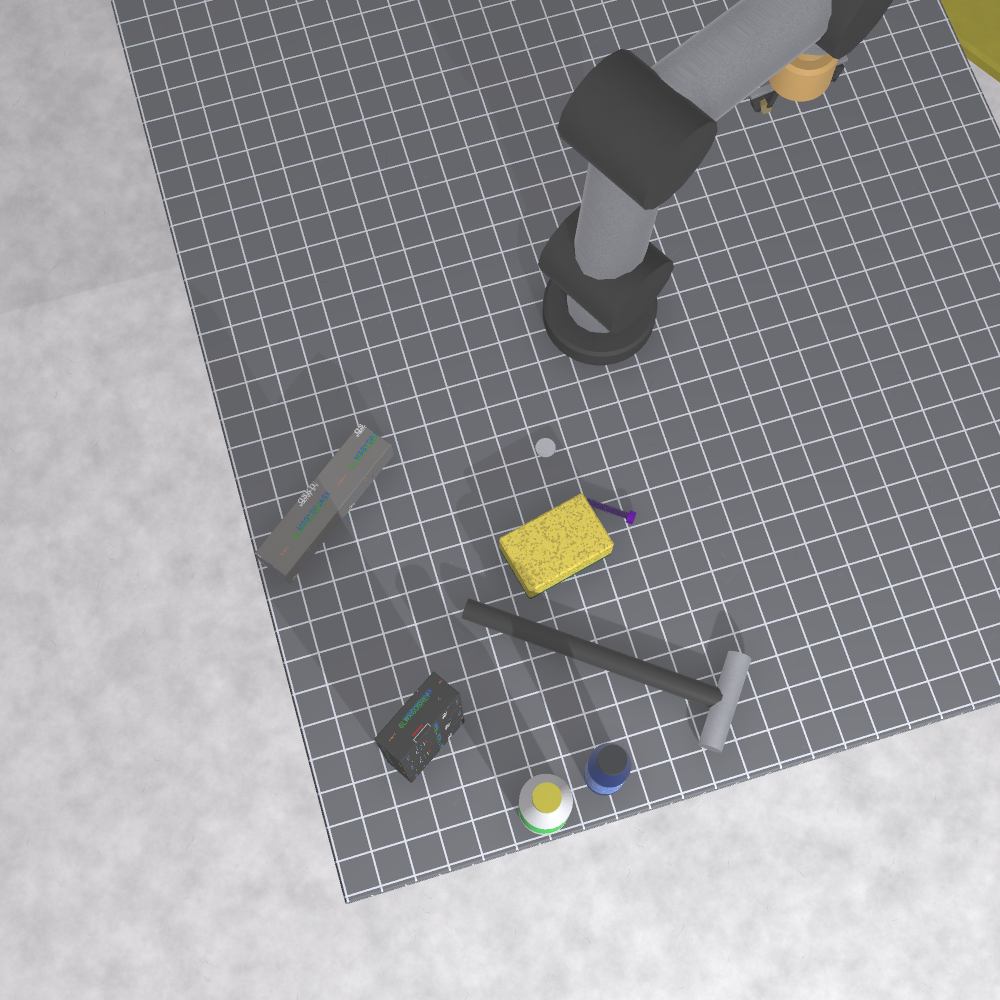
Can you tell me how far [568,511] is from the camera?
1.68 m

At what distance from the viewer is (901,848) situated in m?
2.35

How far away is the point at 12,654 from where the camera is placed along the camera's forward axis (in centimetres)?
244.5

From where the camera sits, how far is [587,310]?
166.3cm

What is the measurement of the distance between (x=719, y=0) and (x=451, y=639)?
0.91 m

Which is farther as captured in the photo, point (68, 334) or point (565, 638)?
point (68, 334)

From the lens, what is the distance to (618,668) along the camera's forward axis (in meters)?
1.64

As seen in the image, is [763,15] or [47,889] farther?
[47,889]

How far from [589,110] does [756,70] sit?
0.19m

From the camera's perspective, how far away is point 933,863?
2342mm

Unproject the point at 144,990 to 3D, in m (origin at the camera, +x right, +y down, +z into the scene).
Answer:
(-0.551, 0.760, 2.288)

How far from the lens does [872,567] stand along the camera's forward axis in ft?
5.56

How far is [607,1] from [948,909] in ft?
4.81

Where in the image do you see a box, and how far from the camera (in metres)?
(421,727), 1.459 metres

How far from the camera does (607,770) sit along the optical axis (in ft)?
4.91

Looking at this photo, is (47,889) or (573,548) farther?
(47,889)

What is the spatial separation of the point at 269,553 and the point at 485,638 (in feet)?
0.86

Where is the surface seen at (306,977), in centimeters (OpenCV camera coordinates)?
(-30.0, 74.1, 229.3)
